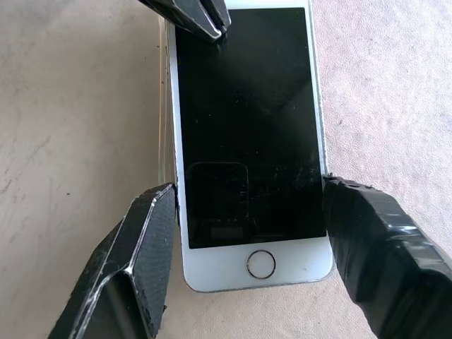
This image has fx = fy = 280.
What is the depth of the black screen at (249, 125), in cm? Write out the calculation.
Real size: about 4.8 cm
Edge pixels: (182, 131), (315, 121)
Apparent size = sqrt((315 - 182)^2 + (131 - 121)^2) = 133 px
Depth = focal length * real size / apparent size = 280 * 4.8 / 133 = 10.1 cm
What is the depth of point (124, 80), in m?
0.124
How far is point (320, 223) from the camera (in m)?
0.097
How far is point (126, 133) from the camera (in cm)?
12.2
